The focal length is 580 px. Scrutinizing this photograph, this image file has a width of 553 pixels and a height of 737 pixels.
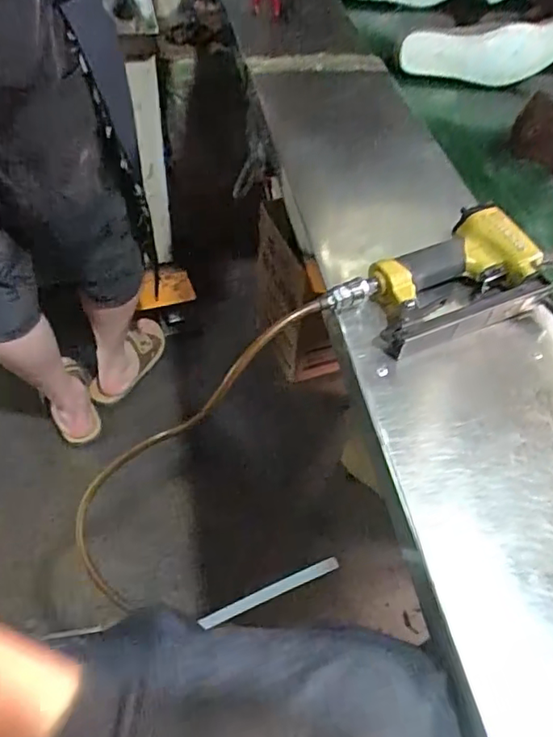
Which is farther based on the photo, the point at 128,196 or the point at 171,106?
the point at 171,106

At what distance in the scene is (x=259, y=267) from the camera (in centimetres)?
143.0

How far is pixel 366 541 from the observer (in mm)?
1124

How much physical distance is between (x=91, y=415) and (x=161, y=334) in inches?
10.24

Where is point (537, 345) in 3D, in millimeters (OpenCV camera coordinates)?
(257, -23, 564)

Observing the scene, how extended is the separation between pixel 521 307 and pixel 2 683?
51.4 cm

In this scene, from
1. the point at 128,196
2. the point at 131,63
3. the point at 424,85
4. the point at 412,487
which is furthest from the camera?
the point at 131,63

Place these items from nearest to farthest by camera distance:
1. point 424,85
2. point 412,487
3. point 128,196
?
point 412,487 → point 128,196 → point 424,85

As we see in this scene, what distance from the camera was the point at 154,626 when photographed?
40.9cm

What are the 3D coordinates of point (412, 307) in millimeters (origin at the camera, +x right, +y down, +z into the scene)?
(127, -57, 538)

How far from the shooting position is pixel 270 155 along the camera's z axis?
133.1 cm

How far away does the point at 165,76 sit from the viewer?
53.45 inches

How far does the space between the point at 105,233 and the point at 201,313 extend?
52.7cm

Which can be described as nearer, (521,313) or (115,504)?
(521,313)

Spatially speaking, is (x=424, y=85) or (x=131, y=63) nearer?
(x=424, y=85)

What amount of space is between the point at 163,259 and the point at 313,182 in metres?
0.471

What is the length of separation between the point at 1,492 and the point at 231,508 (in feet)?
1.548

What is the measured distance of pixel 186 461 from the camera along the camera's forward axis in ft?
4.411

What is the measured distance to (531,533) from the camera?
1.394 ft

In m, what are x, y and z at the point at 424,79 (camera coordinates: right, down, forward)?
(0.260, -0.507, 1.025)

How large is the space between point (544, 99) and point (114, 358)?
36.35 inches

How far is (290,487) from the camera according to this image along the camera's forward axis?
129.6 centimetres

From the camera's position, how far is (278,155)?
1.334 m
